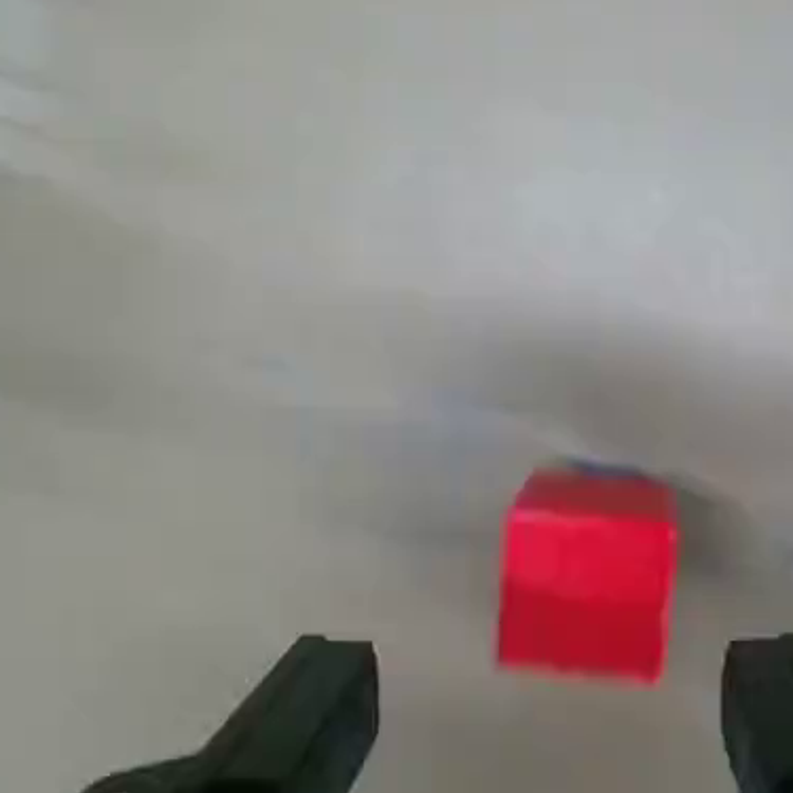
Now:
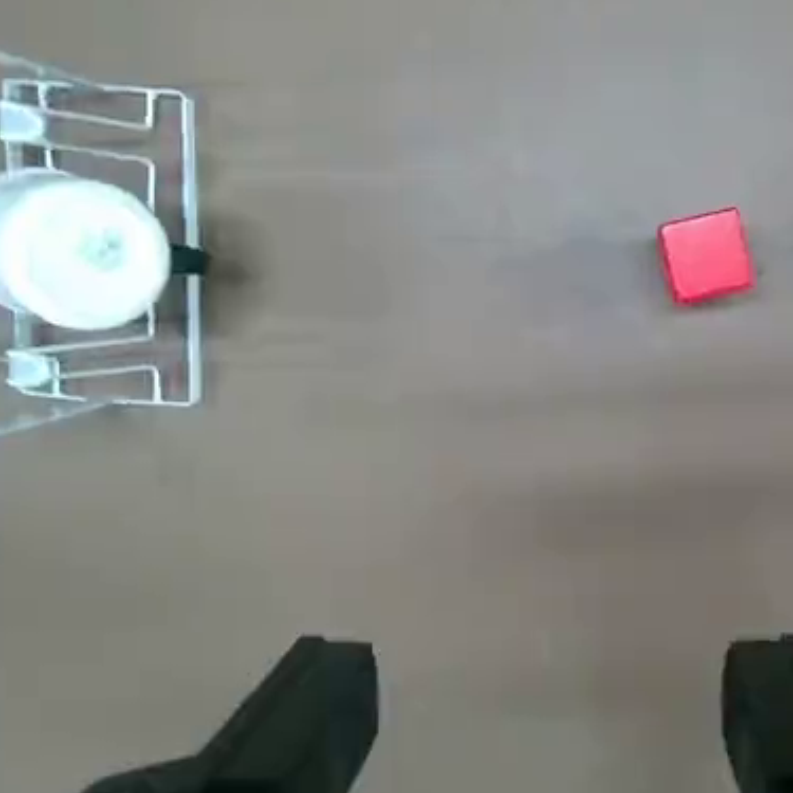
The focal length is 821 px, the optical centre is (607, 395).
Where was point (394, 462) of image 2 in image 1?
[16, 654]
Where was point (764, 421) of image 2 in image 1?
out of view
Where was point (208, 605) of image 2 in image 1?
out of view
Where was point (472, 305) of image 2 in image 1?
[219, 453]
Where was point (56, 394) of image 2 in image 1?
out of view
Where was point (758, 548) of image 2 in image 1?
out of view
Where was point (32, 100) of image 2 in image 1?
out of view
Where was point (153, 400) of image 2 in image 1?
out of view
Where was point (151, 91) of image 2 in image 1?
out of view
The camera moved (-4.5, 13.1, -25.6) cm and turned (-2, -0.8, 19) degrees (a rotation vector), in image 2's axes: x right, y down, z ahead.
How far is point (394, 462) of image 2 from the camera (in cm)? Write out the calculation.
Match in image 1: (16, 654)
Lens distortion: small
With the camera's turn undone = (16, 654) rotated by (2, 0.8, -19) degrees = (150, 793)
Parallax in y = 793 - 462 = 331 px
Pixels from centre = 793 - 395 = 398 px
Depth = (focal length * move down - pixels from centre * move ahead) / parallax = (821 * 13.1 - 398 * (-25.6)) / 331 = (10755.1 - (-10188.8)) / 331 = 20943.9 / 331 = 63.3 cm
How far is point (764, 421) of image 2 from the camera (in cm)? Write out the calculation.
Match in image 1: out of view, so can't triangulate
Depth by eye ≈ 61.5 cm
